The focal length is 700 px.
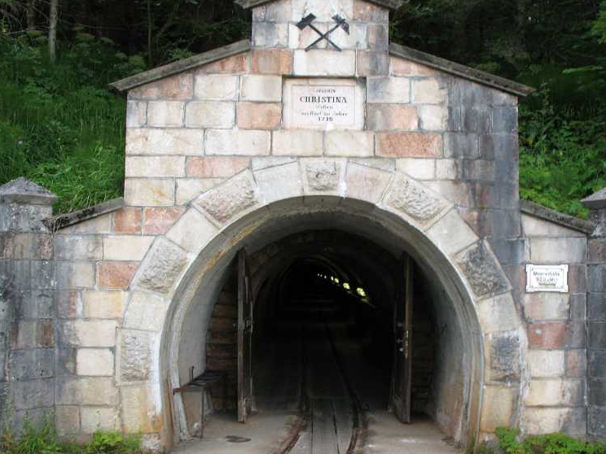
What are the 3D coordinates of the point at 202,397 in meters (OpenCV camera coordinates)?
(-1.19, 2.02, 8.39)

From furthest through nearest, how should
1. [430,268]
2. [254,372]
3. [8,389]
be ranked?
[254,372] → [430,268] → [8,389]

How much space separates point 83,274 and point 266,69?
2.59 m

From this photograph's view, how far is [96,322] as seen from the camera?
6.64 m

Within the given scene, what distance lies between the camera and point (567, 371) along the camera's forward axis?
21.7ft

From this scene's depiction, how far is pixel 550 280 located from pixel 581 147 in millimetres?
3850

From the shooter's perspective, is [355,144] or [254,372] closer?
[355,144]

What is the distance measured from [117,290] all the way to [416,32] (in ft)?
30.6

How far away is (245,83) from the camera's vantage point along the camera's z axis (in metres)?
6.69

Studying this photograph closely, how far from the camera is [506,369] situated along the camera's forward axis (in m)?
6.55

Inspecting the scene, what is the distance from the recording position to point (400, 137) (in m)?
6.67

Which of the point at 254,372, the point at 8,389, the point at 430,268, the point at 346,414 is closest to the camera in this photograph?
the point at 8,389

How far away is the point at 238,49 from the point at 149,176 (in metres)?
1.46

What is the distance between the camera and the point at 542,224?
22.0ft

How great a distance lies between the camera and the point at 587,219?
693cm

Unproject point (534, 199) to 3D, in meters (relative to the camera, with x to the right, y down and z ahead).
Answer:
(2.66, -0.31, 8.01)

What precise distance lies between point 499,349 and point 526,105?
5.98 meters

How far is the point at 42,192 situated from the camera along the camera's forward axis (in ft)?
22.0

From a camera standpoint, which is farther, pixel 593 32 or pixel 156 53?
pixel 156 53

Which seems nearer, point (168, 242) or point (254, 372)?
point (168, 242)

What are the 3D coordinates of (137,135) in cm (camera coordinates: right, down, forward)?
(-157, -87, 671)

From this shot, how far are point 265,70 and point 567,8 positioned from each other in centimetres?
903

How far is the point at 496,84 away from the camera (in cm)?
665
